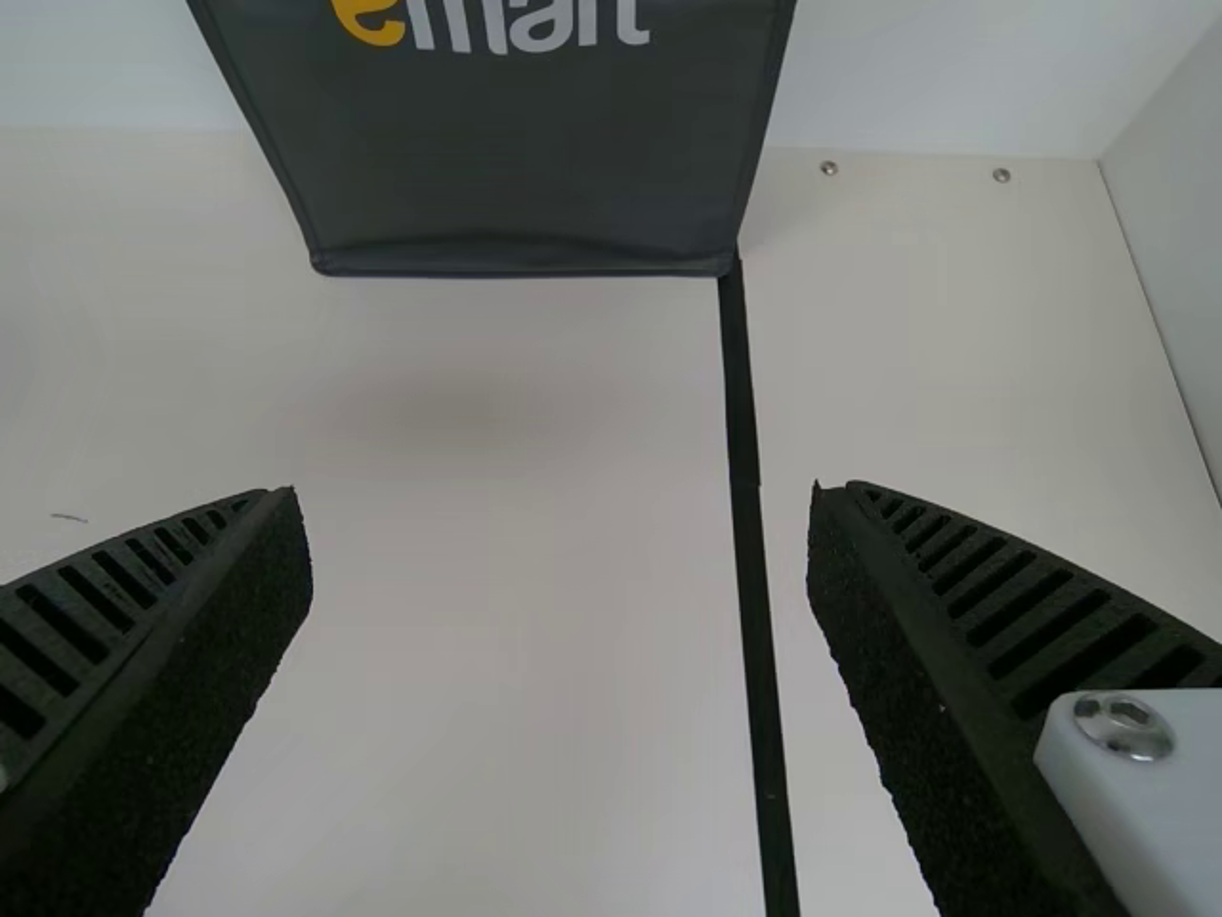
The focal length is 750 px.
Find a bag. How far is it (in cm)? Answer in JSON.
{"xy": [447, 138], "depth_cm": 41.4}
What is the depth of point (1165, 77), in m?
0.533
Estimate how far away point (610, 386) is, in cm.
49.7
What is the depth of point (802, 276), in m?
0.542
